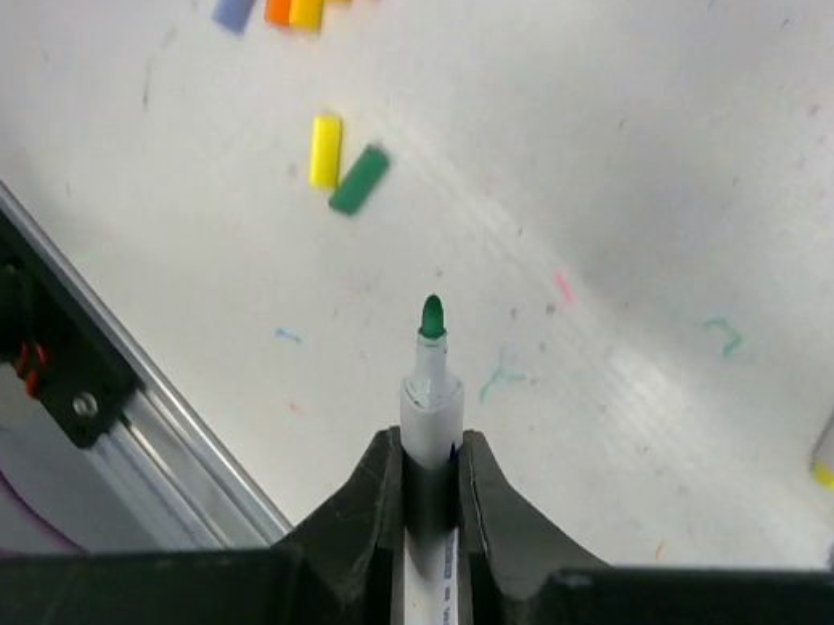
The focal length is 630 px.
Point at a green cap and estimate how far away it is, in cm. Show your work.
Pixel: (359, 179)
Endpoints: (339, 211), (383, 148)
Span in pixels = sqrt((383 - 339)^2 + (211 - 148)^2) = 77 px
Real span ≈ 3.3 cm
Distance from the camera = focal length * real span / span in pixels = 630 * 3.3 / 77 = 27.0 cm
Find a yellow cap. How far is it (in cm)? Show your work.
Pixel: (325, 148)
Endpoints: (322, 189), (327, 114)
Span in pixels = sqrt((327 - 322)^2 + (189 - 114)^2) = 75 px
Real span ≈ 3.2 cm
Distance from the camera = focal length * real span / span in pixels = 630 * 3.2 / 75 = 26.9 cm
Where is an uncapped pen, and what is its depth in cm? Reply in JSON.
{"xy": [431, 416], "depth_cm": 12.1}
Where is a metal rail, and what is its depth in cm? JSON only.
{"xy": [151, 424], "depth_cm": 36.5}
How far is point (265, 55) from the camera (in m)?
0.284
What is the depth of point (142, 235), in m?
0.341
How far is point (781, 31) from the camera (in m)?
0.202
